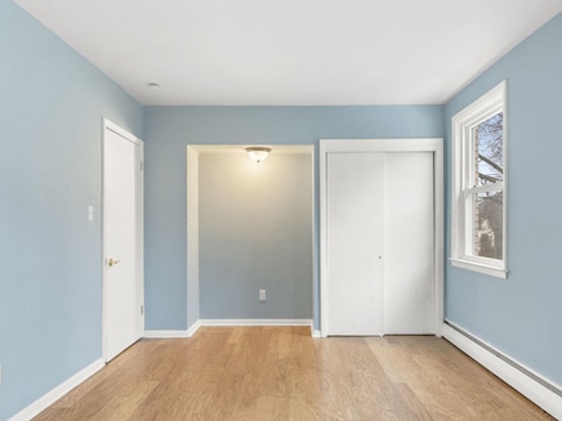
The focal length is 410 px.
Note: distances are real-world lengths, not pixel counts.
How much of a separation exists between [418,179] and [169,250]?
8.91 feet

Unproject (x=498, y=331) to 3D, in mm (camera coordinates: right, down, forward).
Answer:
(1692, 943, 2993)

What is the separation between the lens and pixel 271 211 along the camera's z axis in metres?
4.94

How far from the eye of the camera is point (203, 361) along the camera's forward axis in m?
3.50

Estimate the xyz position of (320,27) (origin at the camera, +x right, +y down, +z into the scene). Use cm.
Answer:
(26, -118, 269)

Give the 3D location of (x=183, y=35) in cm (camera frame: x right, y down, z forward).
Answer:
(-63, -116, 285)

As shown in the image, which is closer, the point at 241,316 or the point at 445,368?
the point at 445,368

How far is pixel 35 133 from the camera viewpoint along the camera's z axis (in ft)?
8.74

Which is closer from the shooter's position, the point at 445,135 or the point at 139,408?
the point at 139,408

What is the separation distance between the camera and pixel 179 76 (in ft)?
11.8

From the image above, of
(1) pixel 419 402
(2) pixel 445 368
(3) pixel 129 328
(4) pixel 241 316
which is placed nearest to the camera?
(1) pixel 419 402

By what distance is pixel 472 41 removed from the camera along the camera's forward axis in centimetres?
283

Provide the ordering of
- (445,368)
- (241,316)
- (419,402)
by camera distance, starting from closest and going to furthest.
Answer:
(419,402)
(445,368)
(241,316)

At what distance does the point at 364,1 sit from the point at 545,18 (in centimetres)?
116

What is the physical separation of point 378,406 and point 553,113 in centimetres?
212

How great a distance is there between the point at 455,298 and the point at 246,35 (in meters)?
3.00

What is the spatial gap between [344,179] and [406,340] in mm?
1779

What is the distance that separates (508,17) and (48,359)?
361 cm

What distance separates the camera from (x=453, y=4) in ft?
7.79

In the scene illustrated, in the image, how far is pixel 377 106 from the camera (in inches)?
169

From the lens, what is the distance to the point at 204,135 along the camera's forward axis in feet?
14.4

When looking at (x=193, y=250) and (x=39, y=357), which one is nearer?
(x=39, y=357)

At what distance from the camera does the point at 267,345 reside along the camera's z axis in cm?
395
